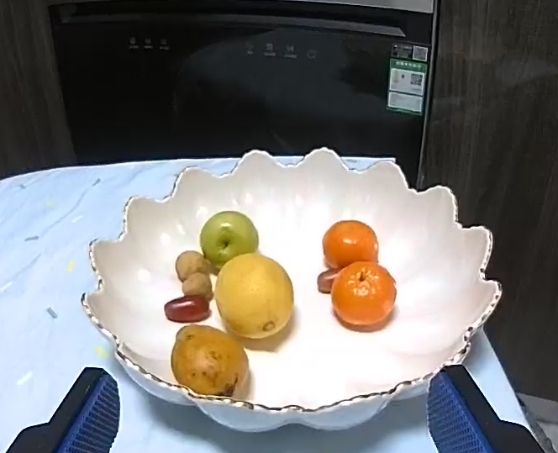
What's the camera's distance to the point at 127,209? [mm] 401 mm.
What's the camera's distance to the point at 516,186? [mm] 592 mm.
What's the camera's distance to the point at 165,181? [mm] 564 mm.
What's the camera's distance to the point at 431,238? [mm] 399 mm.
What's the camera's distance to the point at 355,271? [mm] 359 mm.
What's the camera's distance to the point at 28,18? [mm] 729 mm.
